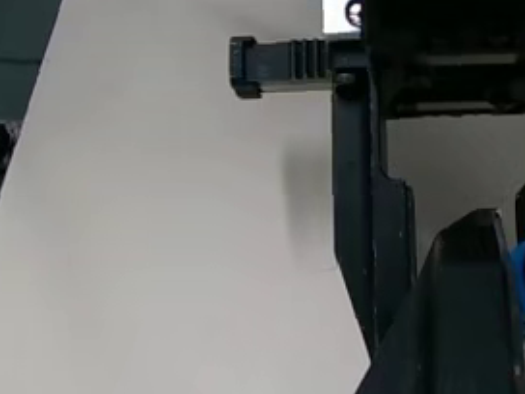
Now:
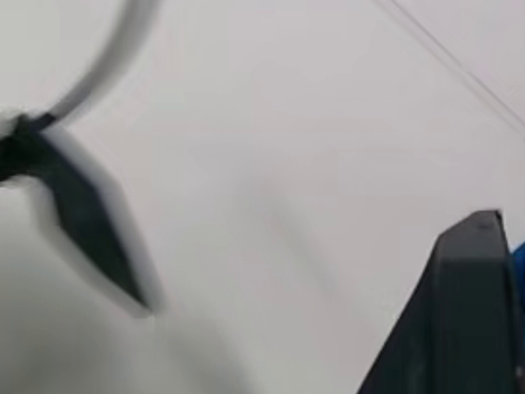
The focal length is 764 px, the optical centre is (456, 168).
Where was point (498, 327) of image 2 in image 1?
on the gripper
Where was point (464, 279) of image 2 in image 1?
on the gripper
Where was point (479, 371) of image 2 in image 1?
on the gripper
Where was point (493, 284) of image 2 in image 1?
on the gripper
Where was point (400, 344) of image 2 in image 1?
on the gripper
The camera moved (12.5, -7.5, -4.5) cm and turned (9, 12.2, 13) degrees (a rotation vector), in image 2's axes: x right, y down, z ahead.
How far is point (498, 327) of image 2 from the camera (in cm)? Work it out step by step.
Same point in image 1: it moves with the camera, so can't triangulate
Estimated depth ≈ 7.0 cm
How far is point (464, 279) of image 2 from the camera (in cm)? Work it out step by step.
Same point in image 1: it moves with the camera, so can't triangulate
Estimated depth ≈ 7.7 cm
